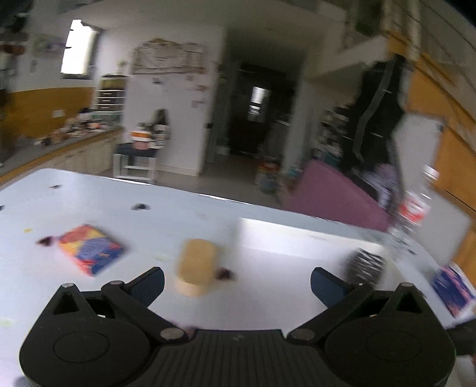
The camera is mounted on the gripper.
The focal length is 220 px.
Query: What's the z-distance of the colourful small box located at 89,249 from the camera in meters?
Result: 0.243
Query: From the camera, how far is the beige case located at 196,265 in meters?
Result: 0.266
